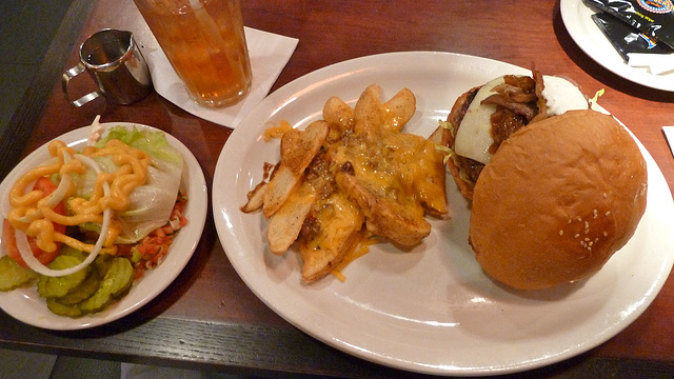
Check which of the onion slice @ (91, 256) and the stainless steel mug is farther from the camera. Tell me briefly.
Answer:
The stainless steel mug is more distant.
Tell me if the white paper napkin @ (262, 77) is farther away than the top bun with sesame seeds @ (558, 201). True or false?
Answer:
true
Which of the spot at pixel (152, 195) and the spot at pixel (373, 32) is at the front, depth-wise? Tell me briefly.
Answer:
The closer one is the spot at pixel (152, 195).
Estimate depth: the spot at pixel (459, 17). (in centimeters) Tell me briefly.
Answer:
About 48.3 cm.
